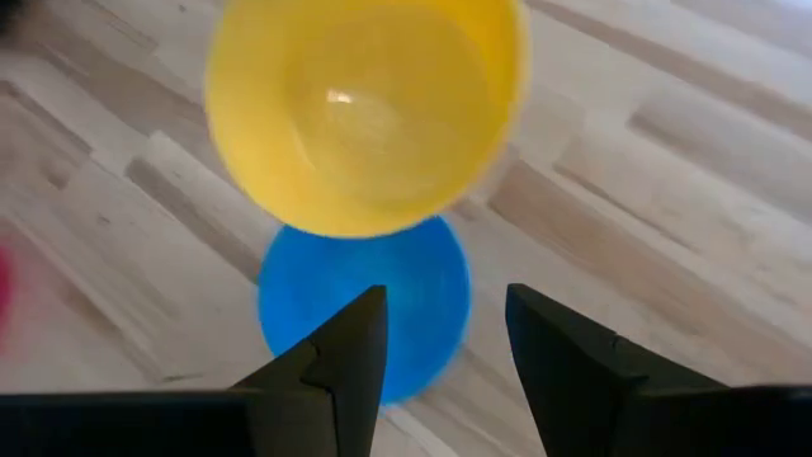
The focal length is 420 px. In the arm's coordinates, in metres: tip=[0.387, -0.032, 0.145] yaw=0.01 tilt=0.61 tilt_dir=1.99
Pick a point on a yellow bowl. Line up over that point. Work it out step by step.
Yellow bowl: at (362, 88)
Spot straight below the gripper: (497, 306)
Error right in the picture ≈ -0.048 m
Error up in the picture ≈ 0.095 m
Picture right, in the arm's axes = (cos(yaw), sin(yaw)) = (cos(0.01), sin(0.01)) = (1.000, 0.010)
Picture up, in the arm's axes = (-sin(yaw), cos(yaw)) = (-0.010, 1.000)
Move = error right · picture right + error up · picture up = -0.048 · (1.000, 0.010) + 0.095 · (-0.010, 1.000) = (-0.049, 0.095) m
New position = tip + move = (0.387, -0.032) + (-0.049, 0.095) = (0.338, 0.063) m
Length of the move = √((-0.049)² + 0.095²) = 0.107 m
Lined up to begin with (within 0.02 m)? 0.107 ≥ 0.02, so no
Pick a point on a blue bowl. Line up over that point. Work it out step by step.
Blue bowl: at (320, 271)
Spot straight below the gripper: (497, 306)
Error right in the picture ≈ -0.113 m
Error up in the picture ≈ 0.023 m
Picture right, in the arm's axes = (cos(yaw), sin(yaw)) = (cos(0.01), sin(0.01)) = (1.000, 0.010)
Picture up, in the arm's axes = (-sin(yaw), cos(yaw)) = (-0.010, 1.000)
Move = error right · picture right + error up · picture up = -0.113 · (1.000, 0.010) + 0.023 · (-0.010, 1.000) = (-0.113, 0.022) m
New position = tip + move = (0.387, -0.032) + (-0.113, 0.022) = (0.274, -0.010) m
Length of the move = √((-0.113)² + 0.022²) = 0.115 m
Lined up to begin with (within 0.02 m)? 0.115 ≥ 0.02, so no
